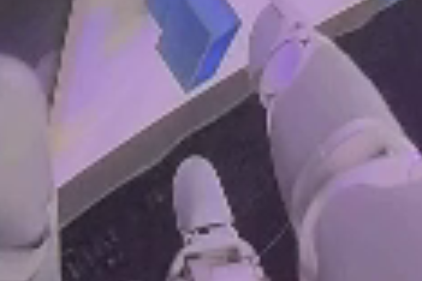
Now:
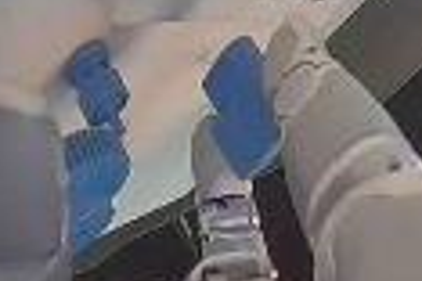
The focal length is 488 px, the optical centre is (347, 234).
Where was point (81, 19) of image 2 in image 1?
out of view
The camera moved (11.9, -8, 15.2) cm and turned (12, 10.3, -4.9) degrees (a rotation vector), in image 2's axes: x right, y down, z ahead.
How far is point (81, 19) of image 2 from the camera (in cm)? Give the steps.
Match in image 1: out of view, so can't triangulate
Estimated depth ~ 11.0 cm
